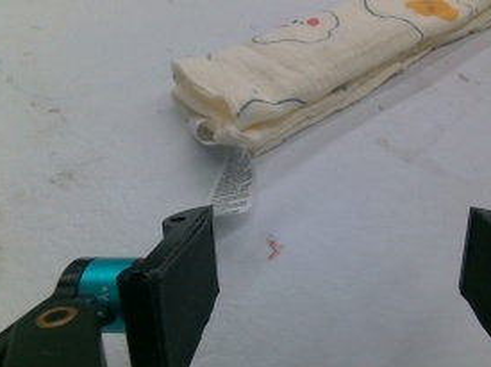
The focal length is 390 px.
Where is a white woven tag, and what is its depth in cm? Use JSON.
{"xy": [233, 182], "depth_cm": 18.6}
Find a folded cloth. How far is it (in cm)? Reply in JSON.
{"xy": [316, 68], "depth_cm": 20.9}
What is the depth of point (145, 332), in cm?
7.0
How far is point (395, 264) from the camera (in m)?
0.17
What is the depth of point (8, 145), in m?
0.19
